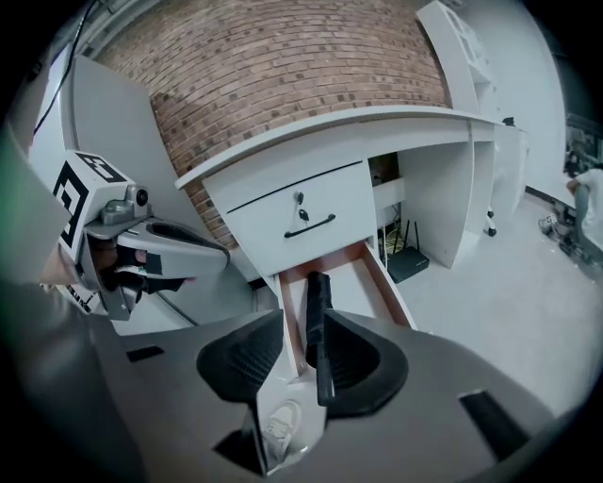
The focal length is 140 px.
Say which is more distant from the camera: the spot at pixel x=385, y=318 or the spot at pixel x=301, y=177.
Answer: the spot at pixel x=385, y=318
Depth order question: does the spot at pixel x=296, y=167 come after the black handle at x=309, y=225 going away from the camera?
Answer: no
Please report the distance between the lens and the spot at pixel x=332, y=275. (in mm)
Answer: 477 mm
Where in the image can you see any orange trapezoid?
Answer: No orange trapezoid in view, so I can't say.
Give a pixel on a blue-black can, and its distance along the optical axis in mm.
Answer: This image doesn't seem to have a blue-black can in it.
